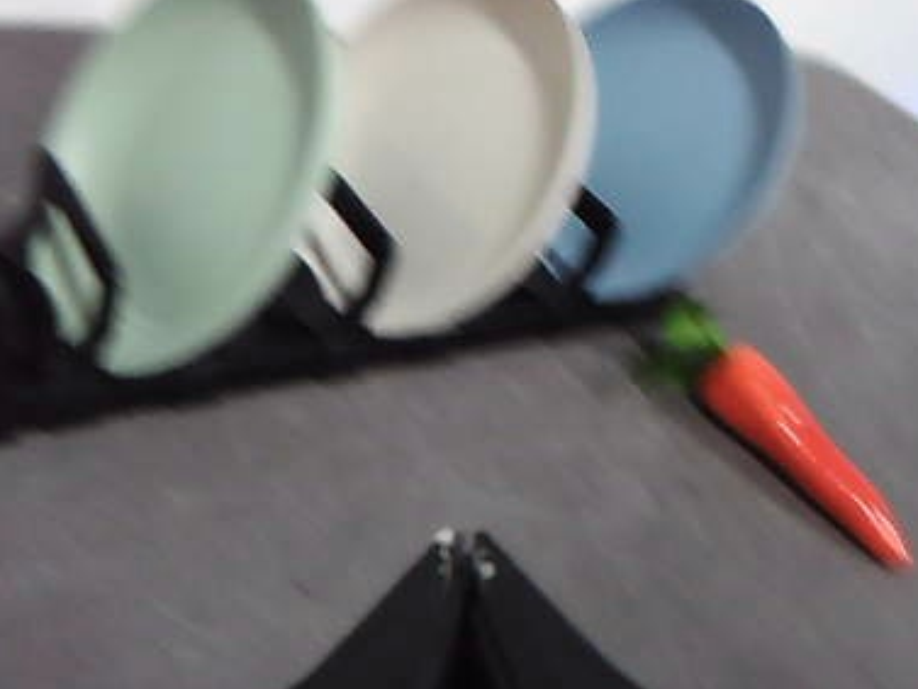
Q1. Give the lateral move that would center the gripper on the plate at (188, 132).
A1. Probably 12.8cm left.

Q2. Measure the sideways offset of the rack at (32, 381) from the jaws.
A2. Something like 18.0cm left.

Q3. After a 60cm push forward along its pointing axis, is the end effector still shy of the rack?
A3. no

